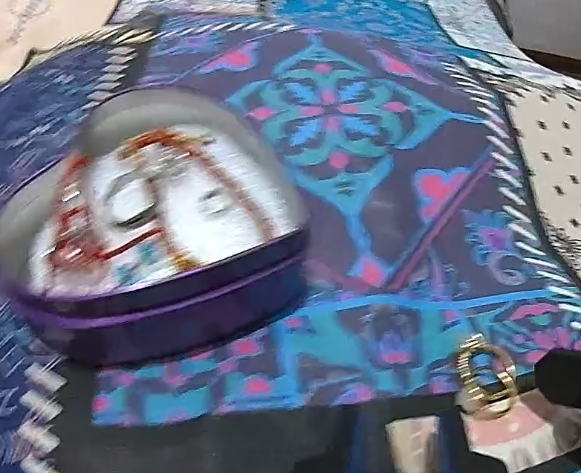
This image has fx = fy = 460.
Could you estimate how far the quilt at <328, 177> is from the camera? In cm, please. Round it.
about 19 centimetres
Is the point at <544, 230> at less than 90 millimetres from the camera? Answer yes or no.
no
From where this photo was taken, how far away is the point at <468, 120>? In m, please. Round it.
about 0.22 metres
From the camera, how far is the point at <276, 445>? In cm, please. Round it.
about 11 centimetres
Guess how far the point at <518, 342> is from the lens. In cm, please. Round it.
about 15 centimetres
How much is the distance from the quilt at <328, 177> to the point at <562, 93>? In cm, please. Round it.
about 19 centimetres
